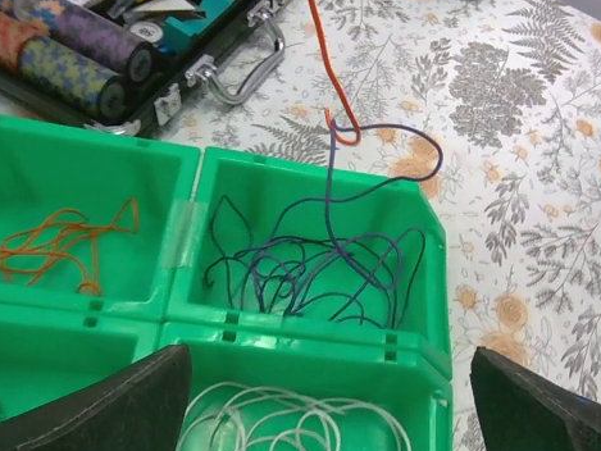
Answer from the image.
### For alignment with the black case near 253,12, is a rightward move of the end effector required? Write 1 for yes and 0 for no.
0

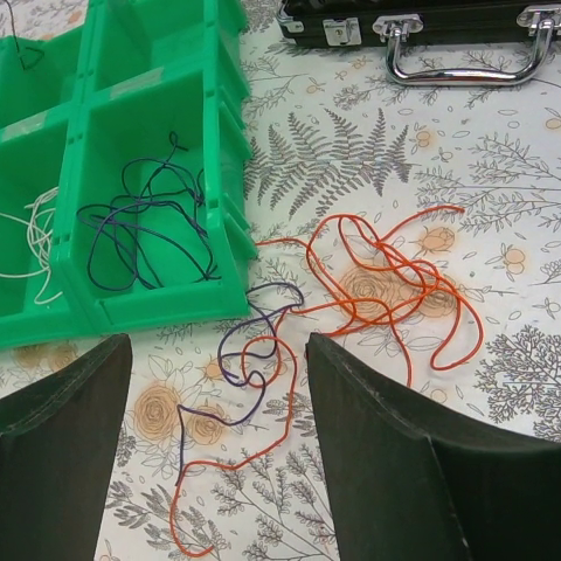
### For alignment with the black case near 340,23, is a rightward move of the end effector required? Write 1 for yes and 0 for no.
1

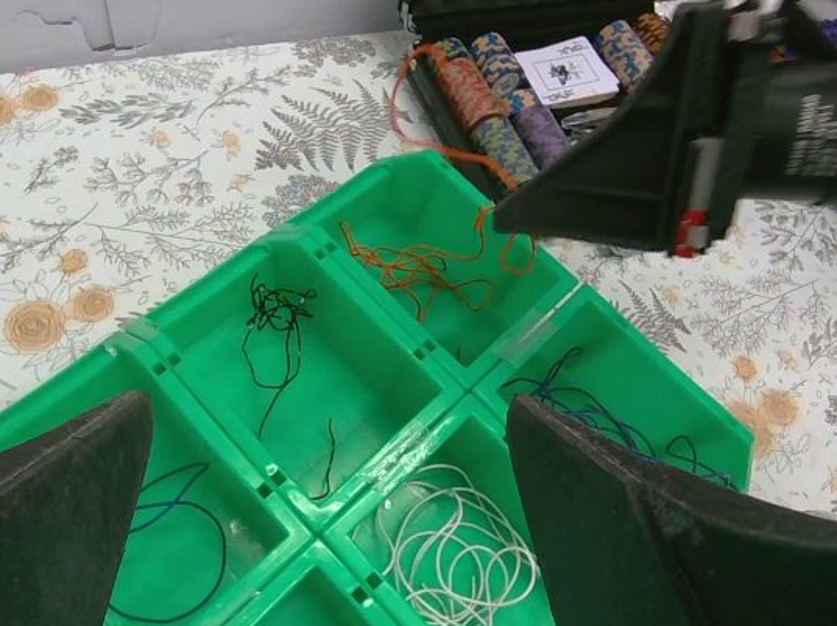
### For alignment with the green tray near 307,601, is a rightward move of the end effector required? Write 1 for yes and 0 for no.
0

